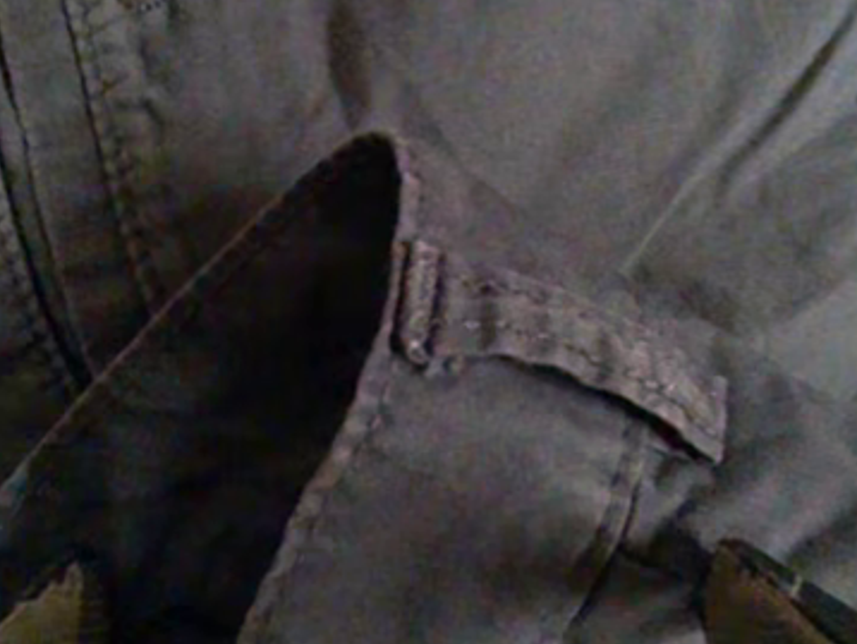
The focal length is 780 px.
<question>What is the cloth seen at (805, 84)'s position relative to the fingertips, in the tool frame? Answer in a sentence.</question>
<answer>In the end effector's own frame, reaching the cloth seen at (805, 84) takes a move of 0.079 metres right, 0.045 metres up and 0.088 metres forward.</answer>
